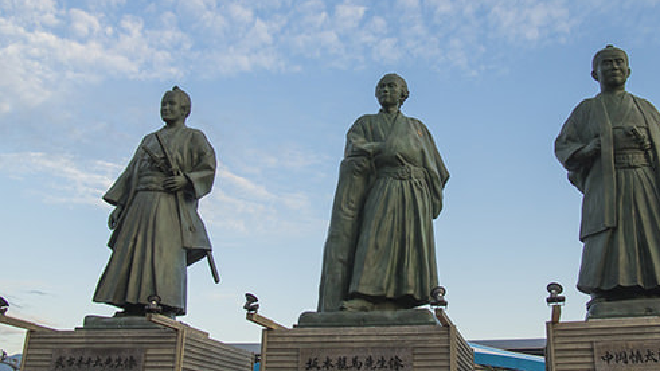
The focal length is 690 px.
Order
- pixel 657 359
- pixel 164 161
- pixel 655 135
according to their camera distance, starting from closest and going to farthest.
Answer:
pixel 657 359 < pixel 655 135 < pixel 164 161

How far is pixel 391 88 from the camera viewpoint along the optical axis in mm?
9207

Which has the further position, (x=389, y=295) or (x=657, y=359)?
(x=389, y=295)

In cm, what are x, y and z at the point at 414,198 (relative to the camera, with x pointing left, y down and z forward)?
(-104, 16, 840)

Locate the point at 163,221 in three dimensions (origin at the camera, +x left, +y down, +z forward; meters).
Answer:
(2.19, 0.46, 9.32)

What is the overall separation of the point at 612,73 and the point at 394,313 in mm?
3946

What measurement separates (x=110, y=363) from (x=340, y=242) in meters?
3.00

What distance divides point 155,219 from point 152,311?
5.02 ft

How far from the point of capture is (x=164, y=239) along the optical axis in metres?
9.20

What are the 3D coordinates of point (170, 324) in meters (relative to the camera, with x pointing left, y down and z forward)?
(1.78, 1.55, 7.99)

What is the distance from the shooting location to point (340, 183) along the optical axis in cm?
891

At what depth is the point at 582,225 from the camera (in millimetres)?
7885

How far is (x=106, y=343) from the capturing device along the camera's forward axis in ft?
27.8

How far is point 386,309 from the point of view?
805cm

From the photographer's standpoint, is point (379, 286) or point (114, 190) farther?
point (114, 190)

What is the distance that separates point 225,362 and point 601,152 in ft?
17.6

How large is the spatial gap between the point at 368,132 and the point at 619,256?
345 cm

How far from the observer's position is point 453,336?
7.16 metres

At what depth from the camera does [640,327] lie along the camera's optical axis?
6.73 meters

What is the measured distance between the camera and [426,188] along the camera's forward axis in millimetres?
8657

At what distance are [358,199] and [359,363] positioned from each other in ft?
7.25

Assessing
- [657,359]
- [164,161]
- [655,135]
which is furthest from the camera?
[164,161]
